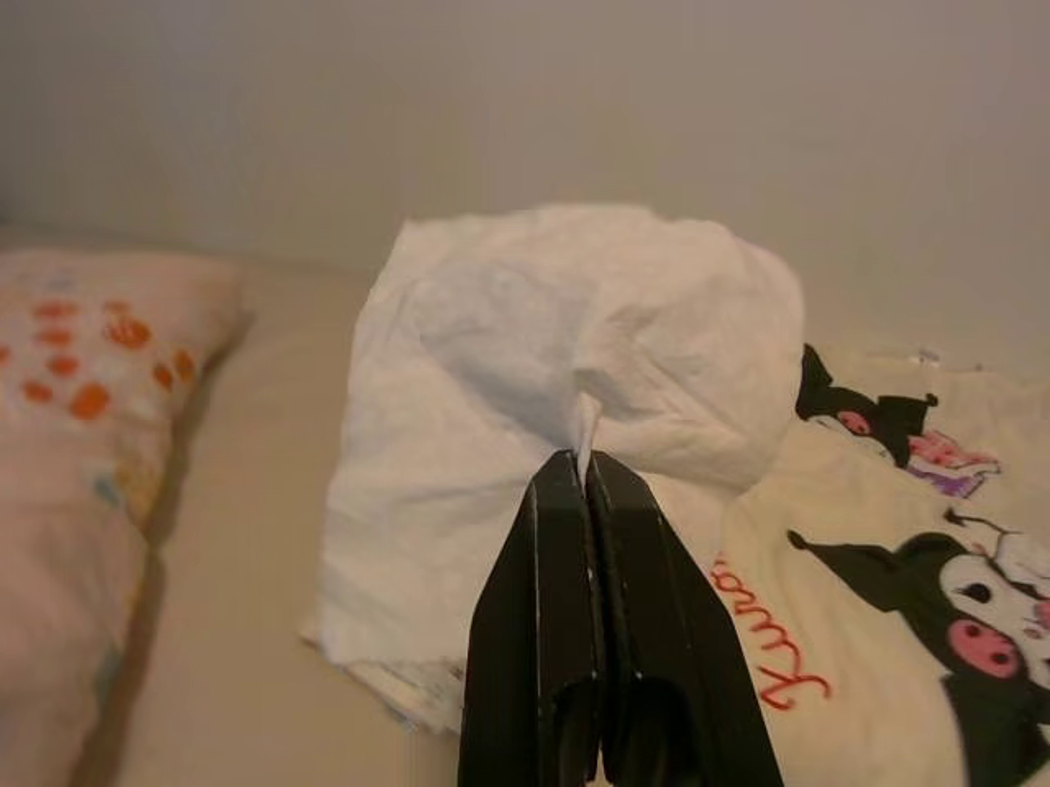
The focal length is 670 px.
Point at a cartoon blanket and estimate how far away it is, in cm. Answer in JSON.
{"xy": [880, 574], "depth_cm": 53.2}
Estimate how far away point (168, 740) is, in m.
0.45
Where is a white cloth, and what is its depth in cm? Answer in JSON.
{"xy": [632, 335], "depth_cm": 13.0}
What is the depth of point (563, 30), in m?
0.80
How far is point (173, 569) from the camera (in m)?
0.55
